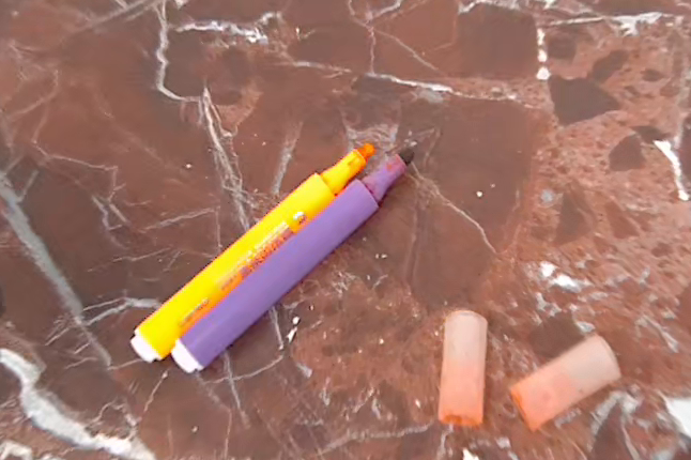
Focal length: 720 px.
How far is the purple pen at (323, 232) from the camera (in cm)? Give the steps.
Actual span ≈ 12.2 cm
Edges: (178, 365), (411, 153)
Apparent span = sqrt((411 - 178)^2 + (365 - 153)^2) = 315 px
Distance = focal length * actual span / apparent span = 720 * 12.2 / 315 = 27.9 cm
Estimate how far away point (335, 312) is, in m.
0.289
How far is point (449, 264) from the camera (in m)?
0.288
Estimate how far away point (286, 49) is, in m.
0.361
